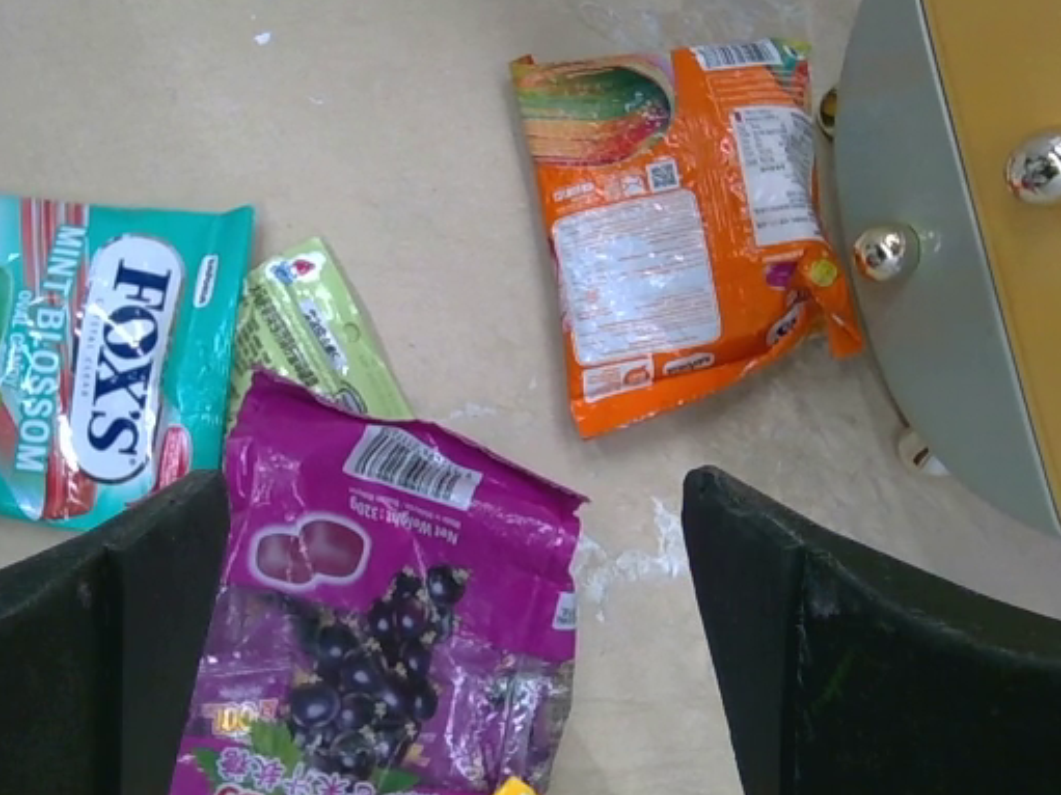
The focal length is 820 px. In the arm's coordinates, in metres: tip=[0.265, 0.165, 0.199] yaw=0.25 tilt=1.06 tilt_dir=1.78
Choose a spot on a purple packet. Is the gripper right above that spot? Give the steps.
Purple packet: at (385, 671)
Going straight down, the gripper lands at: (429, 504)
Offset right in the image: about -0.015 m
Offset up in the image: about -0.054 m
Image right, in the arm's axes = (cos(yaw), sin(yaw)) = (cos(0.25), sin(0.25)) = (0.969, 0.247)
Image up, in the arm's axes = (-sin(yaw), cos(yaw)) = (-0.247, 0.969)
Move = offset right * image right + offset up * image up = -0.015 * (0.969, 0.247) + (-0.054) * (-0.247, 0.969) = (-0.001, -0.056) m
New position = tip + move = (0.265, 0.165) + (-0.001, -0.056) = (0.264, 0.109) m
Distance to move = sqrt((-0.001)^2 + (-0.056)^2) = 0.056 m
Lined up (within 0.02 m)? 0.056 >= 0.02, so no
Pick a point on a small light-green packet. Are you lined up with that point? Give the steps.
Small light-green packet: at (306, 329)
Going straight down, the gripper lands at: (429, 504)
Offset right in the image: about -0.048 m
Offset up in the image: about 0.071 m
Image right, in the arm's axes = (cos(yaw), sin(yaw)) = (cos(0.25), sin(0.25)) = (0.969, 0.247)
Image up, in the arm's axes = (-sin(yaw), cos(yaw)) = (-0.247, 0.969)
Move = offset right * image right + offset up * image up = -0.048 * (0.969, 0.247) + 0.071 * (-0.247, 0.969) = (-0.064, 0.057) m
New position = tip + move = (0.265, 0.165) + (-0.064, 0.057) = (0.201, 0.222) m
Distance to move = sqrt((-0.064)^2 + 0.057^2) = 0.086 m
Lined up (within 0.02 m)? 0.086 >= 0.02, so no
